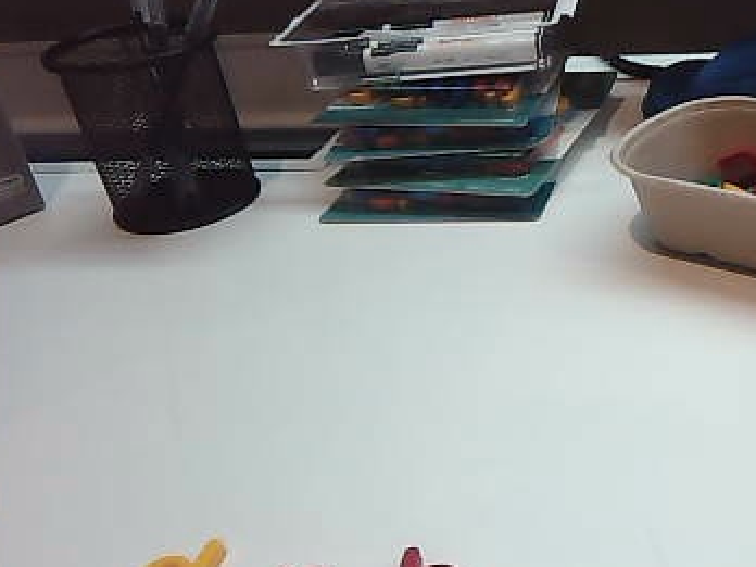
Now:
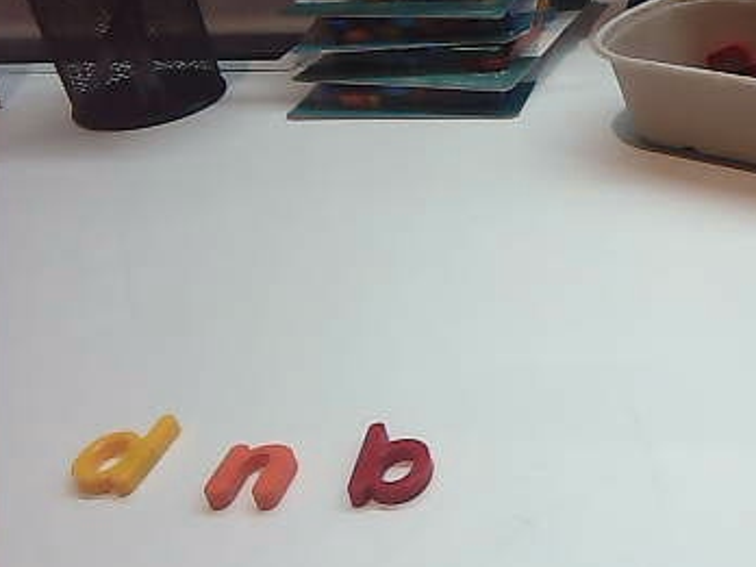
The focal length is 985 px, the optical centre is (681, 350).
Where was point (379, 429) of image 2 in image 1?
[413, 553]
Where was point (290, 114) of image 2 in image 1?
[321, 217]
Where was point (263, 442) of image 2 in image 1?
[305, 566]
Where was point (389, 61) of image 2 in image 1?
[417, 166]
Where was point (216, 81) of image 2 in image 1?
[250, 183]
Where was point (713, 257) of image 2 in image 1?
[727, 370]
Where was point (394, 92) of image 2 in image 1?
[422, 196]
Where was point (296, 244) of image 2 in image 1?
[331, 355]
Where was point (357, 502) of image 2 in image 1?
out of view
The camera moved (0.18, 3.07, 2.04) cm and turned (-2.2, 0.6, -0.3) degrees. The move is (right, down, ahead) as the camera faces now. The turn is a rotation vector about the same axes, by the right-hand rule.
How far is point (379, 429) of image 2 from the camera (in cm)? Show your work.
Same point in image 1: (413, 553)
Lens distortion: small
Corrected for the turn = (413, 553) rotated by (2.2, -0.6, 0.3) degrees = (403, 513)
Disparity in y = 513 - 429 = 84 px
Pixels from centre = 513 - 350 = 163 px
Depth = (focal length * move down - pixels from centre * move ahead) / disparity = (985 * 3.07 - 163 * 2.04) / 84 = (3023.95 - 332.52) / 84 = 2691.43 / 84 = 32.0 cm
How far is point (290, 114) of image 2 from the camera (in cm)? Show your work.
Same point in image 1: (321, 217)
Lens distortion: small
Corrected for the turn = (321, 217) rotated by (2.2, -0.6, 0.3) degrees = (308, 176)
Disparity in y = 176 - 114 = 62 px
Pixels from centre = 176 - 350 = -174 px
Depth = (focal length * move down - pixels from centre * move ahead) / disparity = (985 * 3.07 - (-174) * 2.04) / 62 = (3023.95 - (-354.96)) / 62 = 3378.91 / 62 = 54.5 cm
